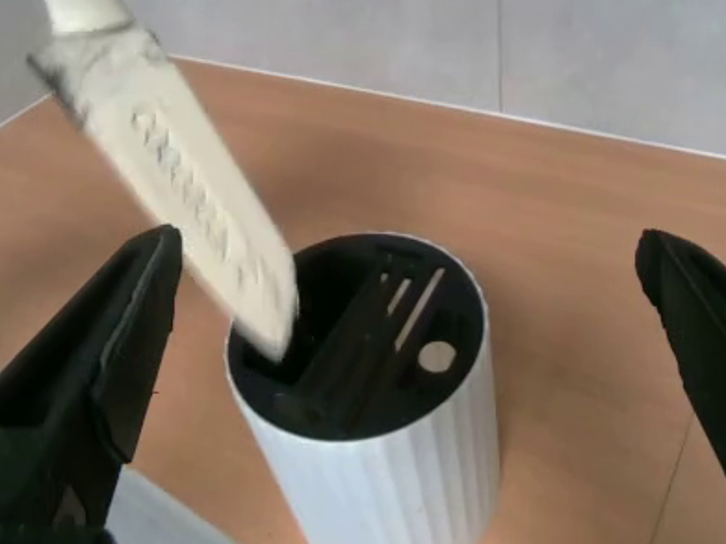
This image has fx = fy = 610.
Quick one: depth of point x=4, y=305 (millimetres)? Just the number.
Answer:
741
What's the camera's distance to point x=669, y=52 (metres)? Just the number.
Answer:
0.610
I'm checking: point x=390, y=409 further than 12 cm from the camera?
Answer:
Yes
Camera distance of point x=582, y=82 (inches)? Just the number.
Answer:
27.1
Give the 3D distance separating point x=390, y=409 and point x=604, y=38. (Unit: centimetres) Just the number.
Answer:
52.1
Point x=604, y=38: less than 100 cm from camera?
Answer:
Yes
